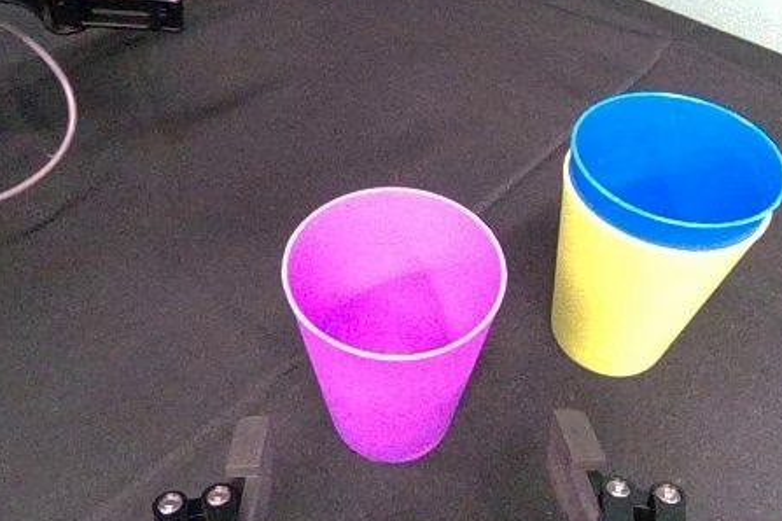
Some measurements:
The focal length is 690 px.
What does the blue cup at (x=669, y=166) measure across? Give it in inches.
Roughly 2.5in.
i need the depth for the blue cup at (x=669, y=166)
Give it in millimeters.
Roughly 246mm.
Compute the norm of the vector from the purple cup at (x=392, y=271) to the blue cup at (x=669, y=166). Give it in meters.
Roughly 0.106m.
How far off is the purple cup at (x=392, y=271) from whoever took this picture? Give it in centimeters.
Roughly 24.0cm.
